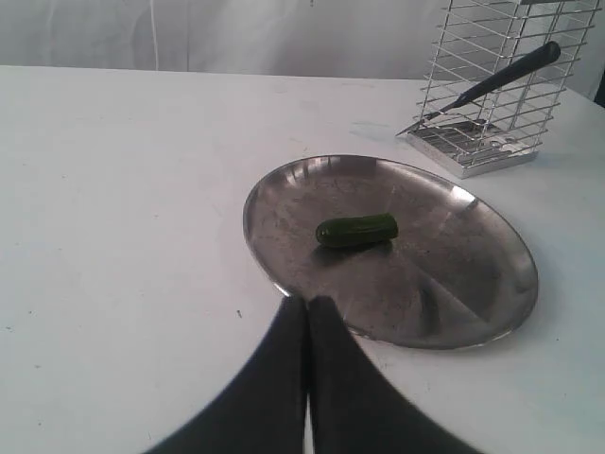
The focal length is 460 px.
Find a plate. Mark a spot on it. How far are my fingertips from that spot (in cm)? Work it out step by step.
Where the fingertips would meet: pixel (307, 329), depth ≈ 12.0 cm
Plate: pixel (452, 284), depth ≈ 38.9 cm
Forward = object depth - fingertip depth = 38.9 - 12.0 = 26.9 cm
Right of the fingertips ≈ 12.4 cm
Down from the fingertips ≈ 3.3 cm
Total distance = sqrt(forward^2 + right^2 + down^2) = sqrt(26.9^2 + 12.4^2 + 3.3^2) = 29.8 cm
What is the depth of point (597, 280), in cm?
43.0
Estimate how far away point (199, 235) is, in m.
0.39
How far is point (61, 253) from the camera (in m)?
0.35
